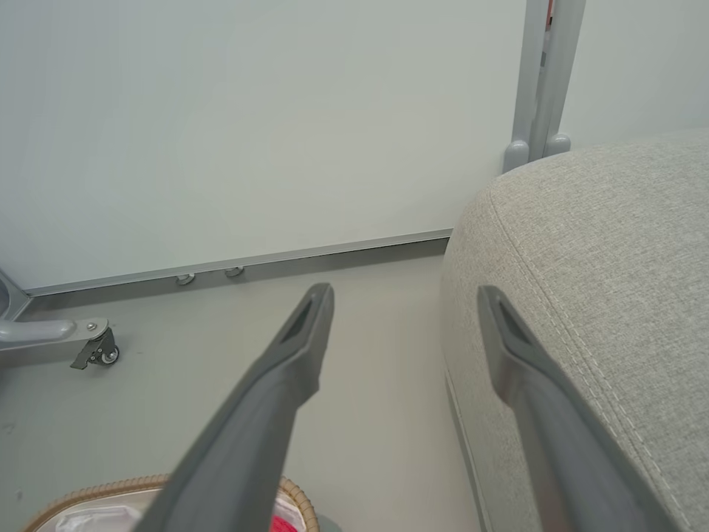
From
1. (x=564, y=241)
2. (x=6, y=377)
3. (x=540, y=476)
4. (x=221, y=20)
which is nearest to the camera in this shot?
(x=540, y=476)

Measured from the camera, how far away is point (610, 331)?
175 millimetres

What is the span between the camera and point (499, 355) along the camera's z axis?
0.081 meters

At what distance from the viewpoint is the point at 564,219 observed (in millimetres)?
236

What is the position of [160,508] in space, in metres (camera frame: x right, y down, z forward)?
(-0.029, 0.037, 0.056)

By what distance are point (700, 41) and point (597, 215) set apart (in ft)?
1.587

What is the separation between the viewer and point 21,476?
0.534 m

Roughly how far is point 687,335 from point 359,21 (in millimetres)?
469

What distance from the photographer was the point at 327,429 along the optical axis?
0.500 metres

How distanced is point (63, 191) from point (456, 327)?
629 mm

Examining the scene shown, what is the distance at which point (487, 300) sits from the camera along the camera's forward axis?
0.095 metres

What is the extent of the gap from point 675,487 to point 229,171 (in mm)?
596

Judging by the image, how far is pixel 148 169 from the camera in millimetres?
571

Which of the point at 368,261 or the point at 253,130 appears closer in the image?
the point at 253,130

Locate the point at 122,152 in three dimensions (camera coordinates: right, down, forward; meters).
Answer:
(-0.335, -0.164, 0.552)

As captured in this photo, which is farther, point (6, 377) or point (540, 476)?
point (6, 377)

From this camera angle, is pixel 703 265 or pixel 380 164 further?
pixel 380 164

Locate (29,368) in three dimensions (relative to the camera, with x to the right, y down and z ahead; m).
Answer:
(-0.584, 0.184, 0.688)

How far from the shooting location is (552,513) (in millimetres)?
57

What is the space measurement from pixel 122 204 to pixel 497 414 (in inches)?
24.74

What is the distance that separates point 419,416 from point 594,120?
52.0 cm

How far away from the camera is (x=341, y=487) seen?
44.4cm

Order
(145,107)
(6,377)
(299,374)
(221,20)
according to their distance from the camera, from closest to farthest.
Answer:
(299,374), (221,20), (145,107), (6,377)
